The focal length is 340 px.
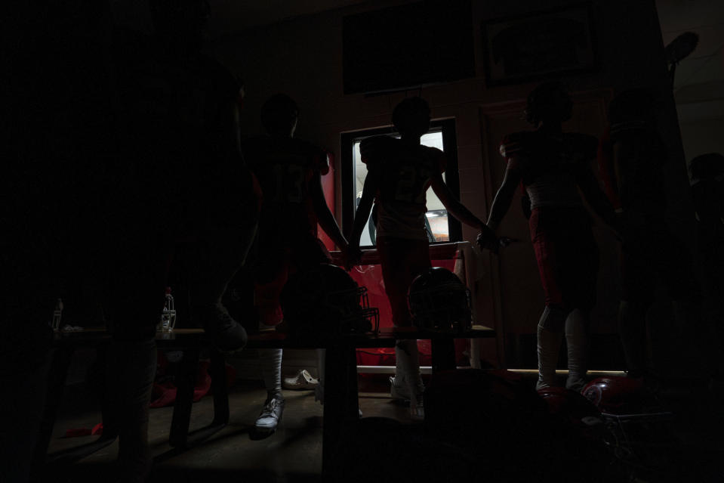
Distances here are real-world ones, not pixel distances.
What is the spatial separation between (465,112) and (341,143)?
134cm

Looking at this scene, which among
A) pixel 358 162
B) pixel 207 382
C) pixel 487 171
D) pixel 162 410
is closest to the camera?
pixel 162 410

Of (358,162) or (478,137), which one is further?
(358,162)

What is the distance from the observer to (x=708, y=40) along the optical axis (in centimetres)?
394

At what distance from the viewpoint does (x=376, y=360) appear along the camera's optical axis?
10.3 feet

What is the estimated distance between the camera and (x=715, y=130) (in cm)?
510

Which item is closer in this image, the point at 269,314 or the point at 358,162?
the point at 269,314

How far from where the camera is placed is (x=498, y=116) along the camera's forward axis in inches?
136

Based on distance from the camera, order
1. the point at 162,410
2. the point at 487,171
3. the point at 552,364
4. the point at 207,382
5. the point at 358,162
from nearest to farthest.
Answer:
the point at 552,364
the point at 162,410
the point at 207,382
the point at 487,171
the point at 358,162

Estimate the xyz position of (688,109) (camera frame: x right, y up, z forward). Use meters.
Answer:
(4.79, 1.92, 5.03)

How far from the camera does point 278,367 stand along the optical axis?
6.97 ft

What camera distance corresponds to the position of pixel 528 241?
3199 mm

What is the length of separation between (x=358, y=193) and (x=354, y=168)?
977 millimetres

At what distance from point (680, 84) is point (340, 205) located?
508 centimetres

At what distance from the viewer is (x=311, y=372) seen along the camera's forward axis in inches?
128

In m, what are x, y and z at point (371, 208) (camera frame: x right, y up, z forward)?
(0.06, 0.22, 2.23)

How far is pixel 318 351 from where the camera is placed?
2.16 meters

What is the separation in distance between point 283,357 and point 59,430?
5.73 ft

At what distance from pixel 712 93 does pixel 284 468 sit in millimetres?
6812

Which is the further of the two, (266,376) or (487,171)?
(487,171)

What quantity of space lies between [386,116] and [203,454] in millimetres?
3303

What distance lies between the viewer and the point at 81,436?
1.87 meters

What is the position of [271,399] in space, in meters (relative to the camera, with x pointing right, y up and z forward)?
(-0.54, -0.93, 2.03)
